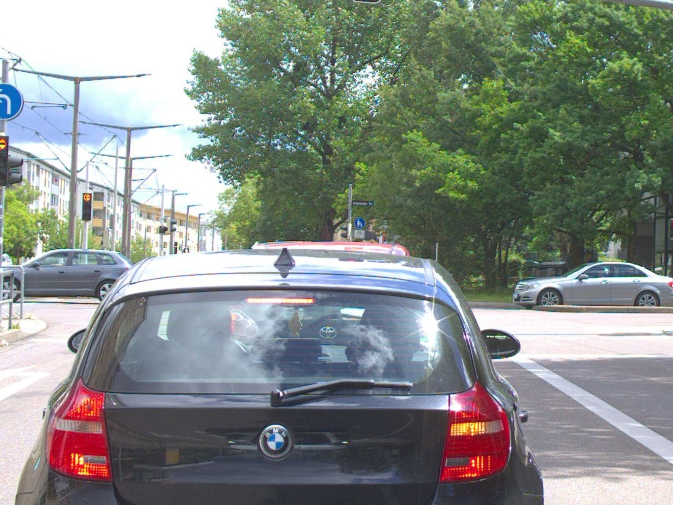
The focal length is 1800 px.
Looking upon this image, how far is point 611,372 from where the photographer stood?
2050cm

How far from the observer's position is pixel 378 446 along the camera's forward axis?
527 centimetres

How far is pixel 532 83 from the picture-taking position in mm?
67176

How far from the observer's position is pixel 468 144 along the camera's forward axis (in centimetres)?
7027

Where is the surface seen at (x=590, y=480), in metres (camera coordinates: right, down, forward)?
(1.58, 1.41, 11.20)

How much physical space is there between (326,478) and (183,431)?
44 cm

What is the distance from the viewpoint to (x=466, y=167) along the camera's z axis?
64.7 meters

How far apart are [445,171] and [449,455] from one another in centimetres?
6006

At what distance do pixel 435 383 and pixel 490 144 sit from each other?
206 ft

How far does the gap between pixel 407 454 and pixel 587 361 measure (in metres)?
17.3

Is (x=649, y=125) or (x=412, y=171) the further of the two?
(x=412, y=171)

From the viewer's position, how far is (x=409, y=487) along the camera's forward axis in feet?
17.6

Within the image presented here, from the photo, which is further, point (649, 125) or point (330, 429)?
point (649, 125)

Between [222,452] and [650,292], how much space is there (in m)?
44.9

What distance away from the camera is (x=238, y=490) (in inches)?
209

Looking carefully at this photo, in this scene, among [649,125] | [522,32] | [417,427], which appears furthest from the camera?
[522,32]

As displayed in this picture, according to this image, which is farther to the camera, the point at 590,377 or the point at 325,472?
the point at 590,377

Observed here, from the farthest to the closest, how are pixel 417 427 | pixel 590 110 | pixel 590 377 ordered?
pixel 590 110 > pixel 590 377 > pixel 417 427

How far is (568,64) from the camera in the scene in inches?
2425

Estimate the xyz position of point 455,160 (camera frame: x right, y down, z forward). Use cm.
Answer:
(428, -328, 6460)

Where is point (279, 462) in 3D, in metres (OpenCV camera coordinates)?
(-0.17, 0.61, 5.26)

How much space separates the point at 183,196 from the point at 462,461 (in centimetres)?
6165

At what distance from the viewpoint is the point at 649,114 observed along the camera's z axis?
56.2 m
